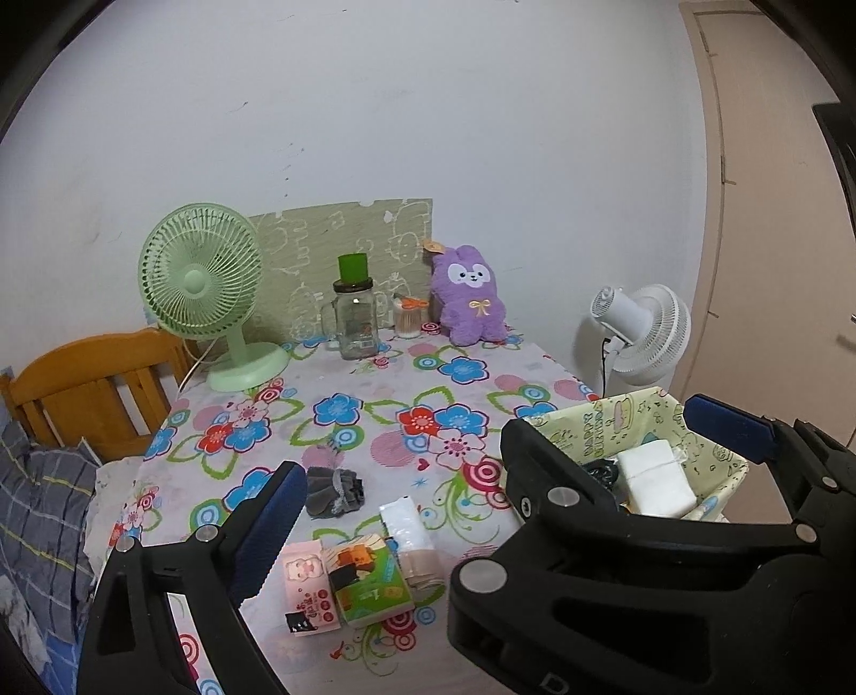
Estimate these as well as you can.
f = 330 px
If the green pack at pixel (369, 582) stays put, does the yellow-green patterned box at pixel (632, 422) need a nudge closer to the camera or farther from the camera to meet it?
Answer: closer
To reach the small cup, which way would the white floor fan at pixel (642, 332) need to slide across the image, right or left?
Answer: left
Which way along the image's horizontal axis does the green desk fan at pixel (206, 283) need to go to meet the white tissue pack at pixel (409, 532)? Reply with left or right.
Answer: right
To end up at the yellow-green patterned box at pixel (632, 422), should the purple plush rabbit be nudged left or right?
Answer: right
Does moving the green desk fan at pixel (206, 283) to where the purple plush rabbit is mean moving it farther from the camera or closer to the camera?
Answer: farther
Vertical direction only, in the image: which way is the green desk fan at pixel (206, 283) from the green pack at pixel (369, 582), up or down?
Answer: up
